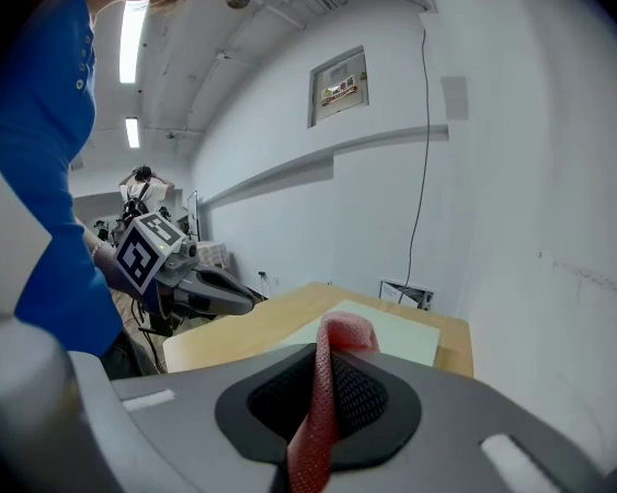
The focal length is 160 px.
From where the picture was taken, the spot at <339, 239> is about 1.040 m away.
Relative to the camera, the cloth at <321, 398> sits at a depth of 0.072 m.
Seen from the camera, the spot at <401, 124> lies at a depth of 0.641 m.
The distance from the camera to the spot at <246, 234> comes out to 2.122 m.
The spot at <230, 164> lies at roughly 2.009 m from the camera.
